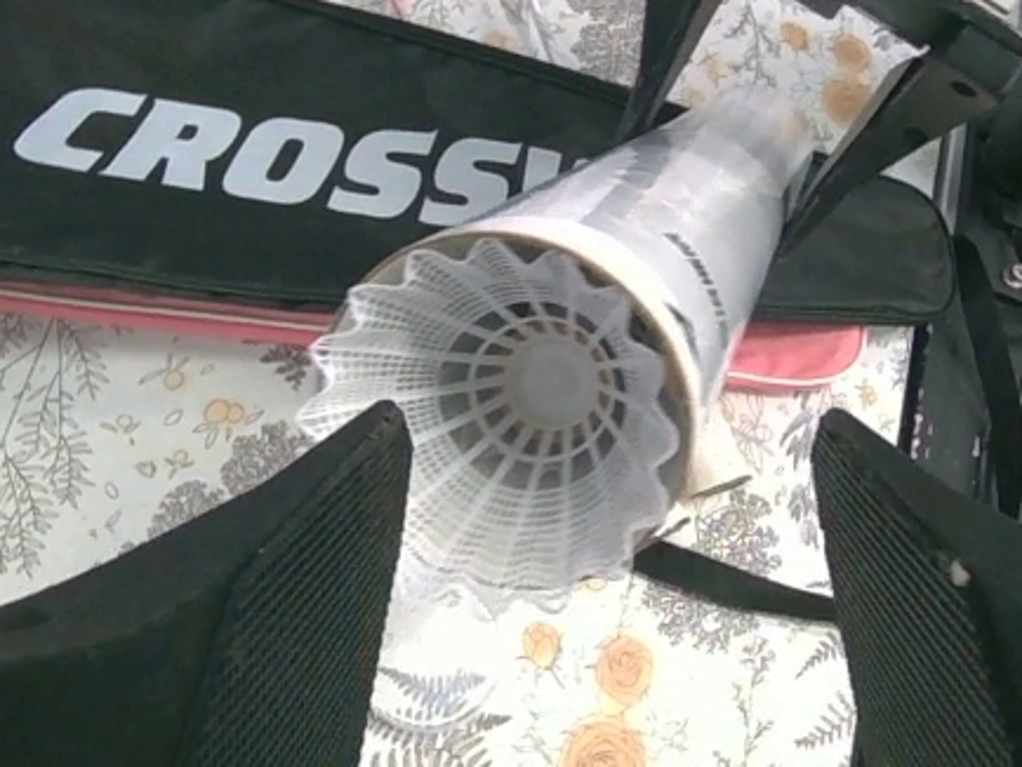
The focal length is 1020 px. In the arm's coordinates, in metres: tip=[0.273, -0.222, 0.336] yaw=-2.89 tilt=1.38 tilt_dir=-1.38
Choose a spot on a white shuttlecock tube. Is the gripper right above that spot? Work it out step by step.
White shuttlecock tube: pixel (545, 330)
Spot straight below the gripper: (562, 491)
Offset right in the image ≈ -0.006 m
Offset up in the image ≈ 0.026 m
Image right, in the arm's axes = (cos(yaw), sin(yaw)) = (cos(-2.89), sin(-2.89)) = (-0.969, -0.249)
Image up, in the arm's axes = (-sin(yaw), cos(yaw)) = (0.249, -0.969)
Move = offset right × image right + offset up × image up = -0.006 × (-0.969, -0.249) + 0.026 × (0.249, -0.969) = (0.012, -0.024) m
Goal = tip + move = (0.273, -0.222) + (0.012, -0.024) = (0.285, -0.246) m
Length of the move = √(0.012² + (-0.024)²) = 0.027 m
Lined up (within 0.02 m)? 0.027 ≥ 0.02, so no
